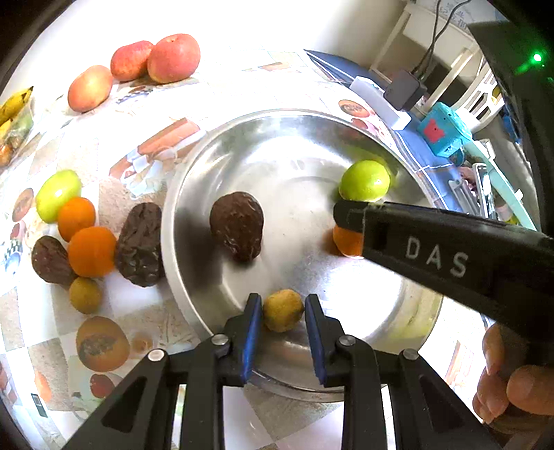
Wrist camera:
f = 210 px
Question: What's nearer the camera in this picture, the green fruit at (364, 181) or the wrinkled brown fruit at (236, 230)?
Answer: the wrinkled brown fruit

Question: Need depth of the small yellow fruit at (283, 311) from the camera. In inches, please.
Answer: 4.5 inches

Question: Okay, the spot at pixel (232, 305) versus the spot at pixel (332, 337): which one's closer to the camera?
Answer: the spot at pixel (332, 337)

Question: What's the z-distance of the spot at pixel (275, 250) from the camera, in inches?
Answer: 6.0 inches

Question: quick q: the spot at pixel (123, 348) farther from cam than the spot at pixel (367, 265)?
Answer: no

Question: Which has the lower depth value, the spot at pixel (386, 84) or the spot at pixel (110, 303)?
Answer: the spot at pixel (110, 303)

